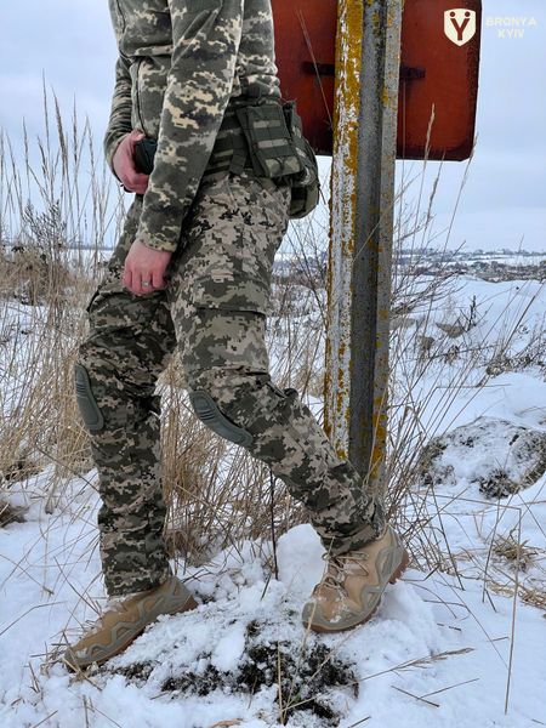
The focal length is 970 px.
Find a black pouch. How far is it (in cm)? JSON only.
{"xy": [282, 152], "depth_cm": 183.0}
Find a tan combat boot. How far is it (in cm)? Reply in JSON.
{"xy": [128, 623], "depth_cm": 194.7}
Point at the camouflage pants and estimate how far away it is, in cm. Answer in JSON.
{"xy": [215, 371], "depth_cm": 175.8}
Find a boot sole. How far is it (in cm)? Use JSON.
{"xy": [125, 643], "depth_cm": 194.7}
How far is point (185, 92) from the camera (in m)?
1.729
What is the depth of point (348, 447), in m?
2.219
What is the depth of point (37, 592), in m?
2.275
